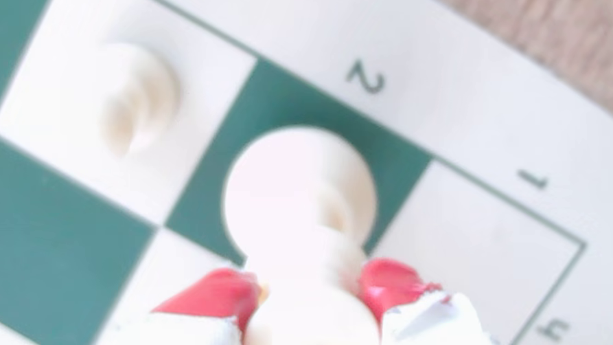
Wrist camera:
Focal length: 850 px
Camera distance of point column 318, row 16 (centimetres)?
14.6cm
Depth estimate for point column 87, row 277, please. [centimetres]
15.7cm
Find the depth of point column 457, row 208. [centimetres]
15.6cm
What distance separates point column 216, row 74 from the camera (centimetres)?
14.8cm
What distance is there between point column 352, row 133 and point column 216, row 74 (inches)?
1.0in
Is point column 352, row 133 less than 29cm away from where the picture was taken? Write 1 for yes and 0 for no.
1
